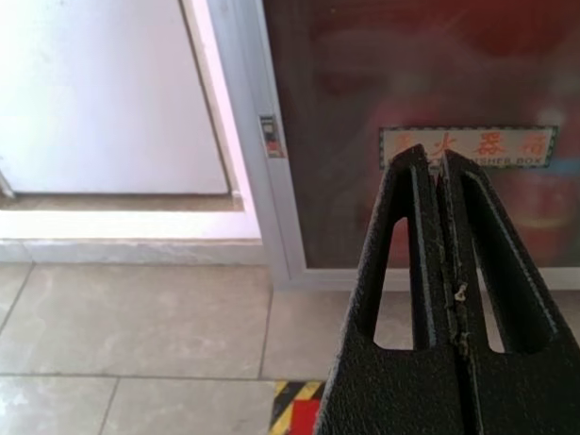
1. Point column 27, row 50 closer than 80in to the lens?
Yes.
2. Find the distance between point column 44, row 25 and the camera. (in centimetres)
113.9cm from the camera.
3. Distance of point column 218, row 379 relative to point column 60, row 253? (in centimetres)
roughly 52.5cm
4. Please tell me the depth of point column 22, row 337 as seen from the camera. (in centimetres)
It's 146.7cm away.
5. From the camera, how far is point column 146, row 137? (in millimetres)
It's 1310mm away.
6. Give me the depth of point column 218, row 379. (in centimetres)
It's 133.3cm away.
